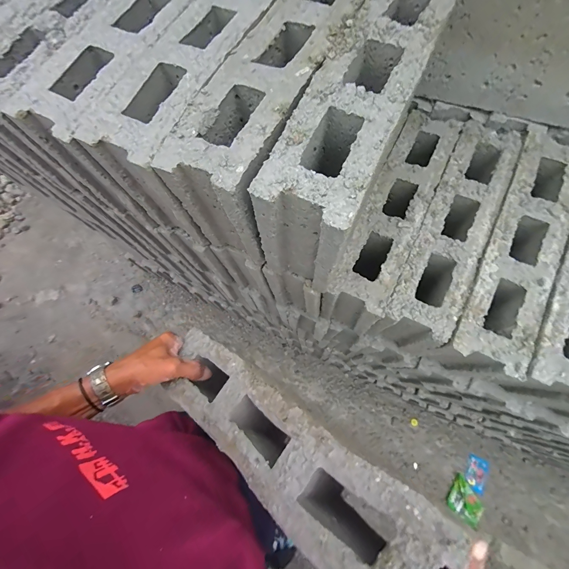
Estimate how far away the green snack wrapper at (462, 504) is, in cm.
114.0
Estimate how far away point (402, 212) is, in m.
0.52
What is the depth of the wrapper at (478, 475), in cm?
117.2
